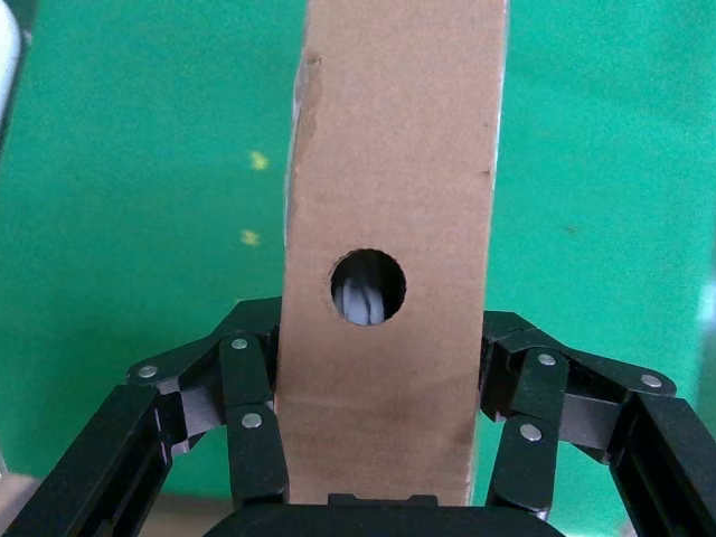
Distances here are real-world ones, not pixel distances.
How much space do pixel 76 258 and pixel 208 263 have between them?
3.71 inches

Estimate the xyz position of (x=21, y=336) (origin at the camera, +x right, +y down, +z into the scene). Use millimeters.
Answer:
(-241, 49, 333)

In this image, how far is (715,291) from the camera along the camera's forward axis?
443mm

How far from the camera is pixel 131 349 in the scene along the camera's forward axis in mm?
343

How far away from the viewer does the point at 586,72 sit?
42.7 centimetres

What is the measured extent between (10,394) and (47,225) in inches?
4.86

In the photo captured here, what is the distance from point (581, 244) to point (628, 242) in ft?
0.144

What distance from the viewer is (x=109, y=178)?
347 millimetres

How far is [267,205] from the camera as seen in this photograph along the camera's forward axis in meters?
0.365

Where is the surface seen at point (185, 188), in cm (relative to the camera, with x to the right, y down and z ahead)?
(-12.9, -5.9, 35.6)

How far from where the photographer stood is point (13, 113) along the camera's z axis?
338 mm

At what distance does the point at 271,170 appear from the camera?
0.368 meters

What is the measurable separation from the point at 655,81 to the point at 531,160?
0.138 meters

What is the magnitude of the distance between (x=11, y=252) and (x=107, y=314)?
0.082 meters

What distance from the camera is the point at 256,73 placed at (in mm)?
371

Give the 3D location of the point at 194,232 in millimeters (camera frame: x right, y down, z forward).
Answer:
(-122, -27, 355)

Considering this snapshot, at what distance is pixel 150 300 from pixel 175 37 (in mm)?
199

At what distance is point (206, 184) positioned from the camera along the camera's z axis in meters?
0.359
